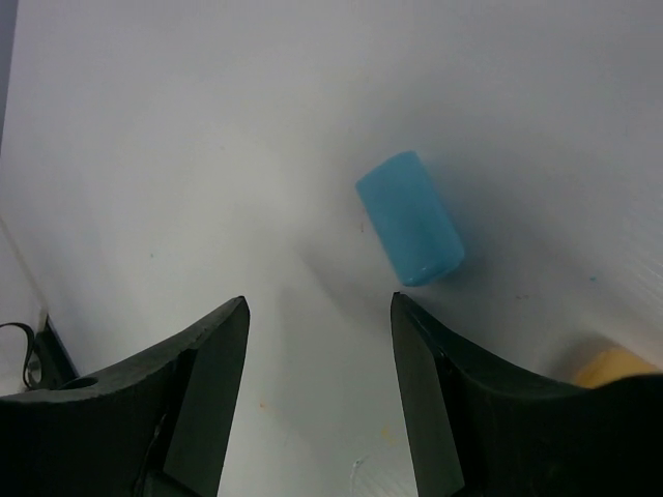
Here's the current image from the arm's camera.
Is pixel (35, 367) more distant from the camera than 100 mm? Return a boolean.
true

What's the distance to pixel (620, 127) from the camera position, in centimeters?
10.5 cm

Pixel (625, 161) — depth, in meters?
0.105 m

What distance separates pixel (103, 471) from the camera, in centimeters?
6.0 cm

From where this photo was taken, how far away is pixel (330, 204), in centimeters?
16.4 cm

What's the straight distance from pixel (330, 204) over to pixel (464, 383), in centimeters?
10.5 cm

